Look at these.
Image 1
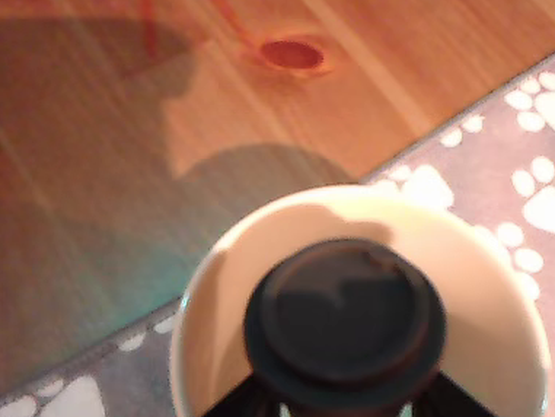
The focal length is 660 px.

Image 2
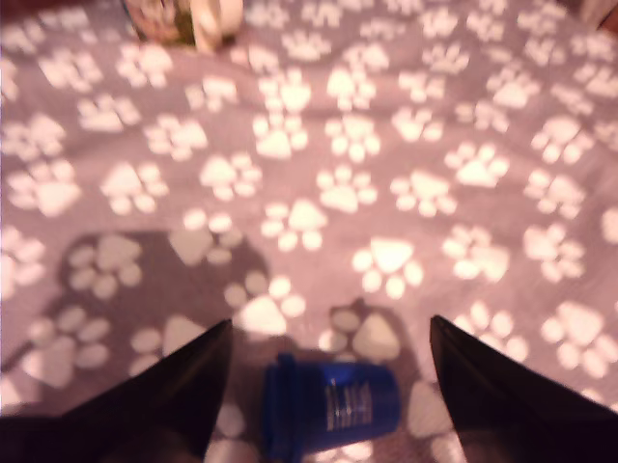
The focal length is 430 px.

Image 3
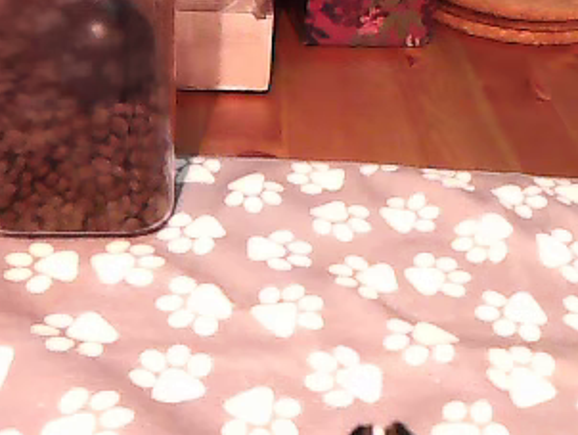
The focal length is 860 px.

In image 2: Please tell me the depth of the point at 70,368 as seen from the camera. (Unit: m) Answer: 0.168 m.
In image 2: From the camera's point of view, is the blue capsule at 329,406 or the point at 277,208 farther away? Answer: The point at 277,208.
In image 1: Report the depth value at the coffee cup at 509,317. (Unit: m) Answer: 0.150 m.
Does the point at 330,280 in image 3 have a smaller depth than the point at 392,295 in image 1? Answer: No.
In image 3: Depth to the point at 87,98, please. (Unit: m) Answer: 0.372 m.
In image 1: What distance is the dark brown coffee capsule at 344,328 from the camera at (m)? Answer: 0.100 m.
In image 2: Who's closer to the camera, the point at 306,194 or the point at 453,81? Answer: The point at 306,194.
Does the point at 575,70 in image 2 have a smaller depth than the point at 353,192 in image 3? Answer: Yes.
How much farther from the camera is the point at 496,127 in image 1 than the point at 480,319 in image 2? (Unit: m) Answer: 0.073 m.
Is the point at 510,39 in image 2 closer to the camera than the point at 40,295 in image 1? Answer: No.
